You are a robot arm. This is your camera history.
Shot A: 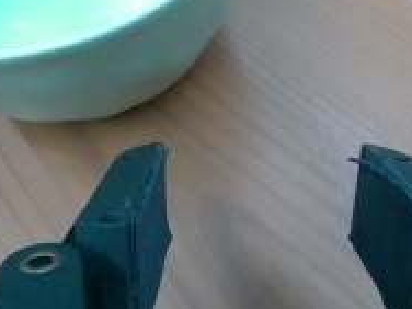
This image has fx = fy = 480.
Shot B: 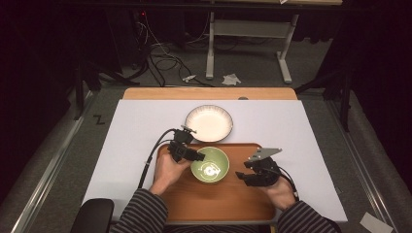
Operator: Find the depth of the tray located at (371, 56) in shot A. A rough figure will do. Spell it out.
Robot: Seventeen centimetres
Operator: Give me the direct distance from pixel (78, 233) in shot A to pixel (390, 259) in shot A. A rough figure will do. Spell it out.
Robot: Six centimetres
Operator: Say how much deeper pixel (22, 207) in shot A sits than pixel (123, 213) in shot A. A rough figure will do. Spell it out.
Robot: Eight centimetres
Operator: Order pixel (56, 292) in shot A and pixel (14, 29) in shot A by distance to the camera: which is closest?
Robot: Pixel (56, 292) in shot A
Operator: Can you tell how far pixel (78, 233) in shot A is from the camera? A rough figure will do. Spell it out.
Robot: Seven centimetres
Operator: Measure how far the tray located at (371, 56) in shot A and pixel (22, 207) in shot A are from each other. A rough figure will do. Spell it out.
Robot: Thirteen centimetres
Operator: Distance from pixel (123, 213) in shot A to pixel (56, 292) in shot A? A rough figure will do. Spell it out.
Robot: Two centimetres
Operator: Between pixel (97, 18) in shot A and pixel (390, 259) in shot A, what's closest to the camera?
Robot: Pixel (390, 259) in shot A
